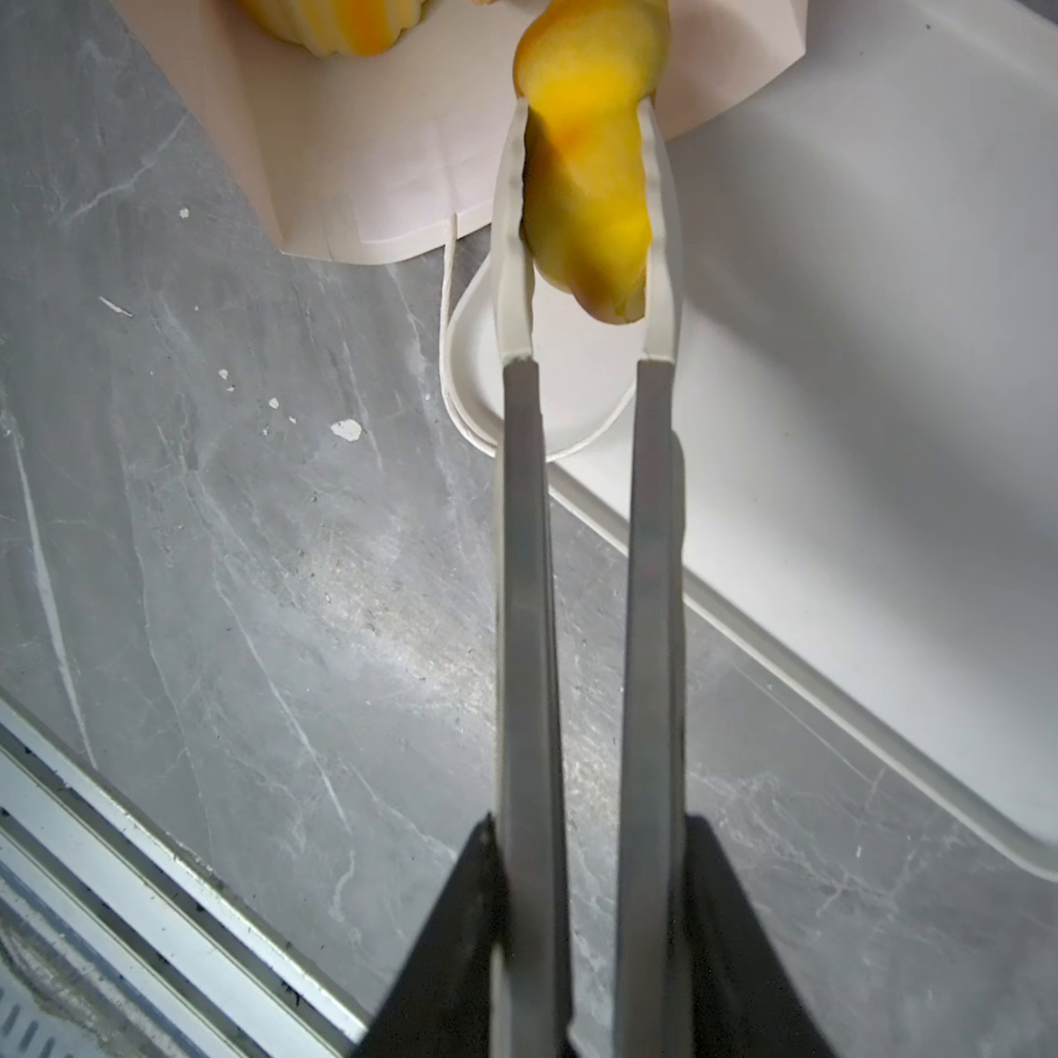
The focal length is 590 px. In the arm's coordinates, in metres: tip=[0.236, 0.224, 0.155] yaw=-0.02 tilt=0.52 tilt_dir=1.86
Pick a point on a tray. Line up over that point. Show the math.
Tray: pixel (984, 459)
Going straight down, the gripper lands at: (578, 850)
Offset right in the picture ≈ 0.124 m
Offset up in the picture ≈ 0.071 m
Picture right, in the arm's axes = (cos(yaw), sin(yaw)) = (cos(-0.02), sin(-0.02)) = (1.000, -0.020)
Picture up, in the arm's axes = (-sin(yaw), cos(yaw)) = (0.020, 1.000)
Move = offset right × picture right + offset up × picture up = 0.124 × (1.000, -0.020) + 0.071 × (0.020, 1.000) = (0.125, 0.069) m
New position = tip + move = (0.236, 0.224) + (0.125, 0.069) = (0.361, 0.293) m
Length of the move = √(0.125² + 0.069²) = 0.143 m
Lined up before moving (within 0.02 m)? 0.143 ≥ 0.02, so no
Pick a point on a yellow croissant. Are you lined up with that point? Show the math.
Yellow croissant: pixel (584, 183)
Going straight down, the gripper lands at: (578, 850)
Offset right in the picture ≈ -0.007 m
Offset up in the picture ≈ 0.128 m
Picture right, in the arm's axes = (cos(yaw), sin(yaw)) = (cos(-0.02), sin(-0.02)) = (1.000, -0.020)
Picture up, in the arm's axes = (-sin(yaw), cos(yaw)) = (0.020, 1.000)
Move = offset right × picture right + offset up × picture up = -0.007 × (1.000, -0.020) + 0.128 × (0.020, 1.000) = (-0.004, 0.128) m
New position = tip + move = (0.236, 0.224) + (-0.004, 0.128) = (0.232, 0.352) m
Length of the move = √((-0.004)² + 0.128²) = 0.128 m
Lined up (within 0.02 m)? 0.128 ≥ 0.02, so no
